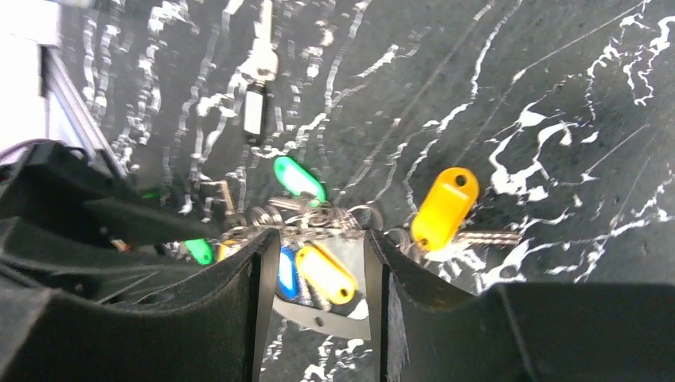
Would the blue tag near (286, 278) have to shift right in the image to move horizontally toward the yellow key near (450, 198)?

Yes

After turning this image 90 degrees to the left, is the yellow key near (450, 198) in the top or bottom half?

Top

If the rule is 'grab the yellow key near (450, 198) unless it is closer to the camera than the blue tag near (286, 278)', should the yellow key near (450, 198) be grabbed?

No

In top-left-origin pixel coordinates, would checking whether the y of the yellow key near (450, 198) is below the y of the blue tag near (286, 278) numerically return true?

Yes

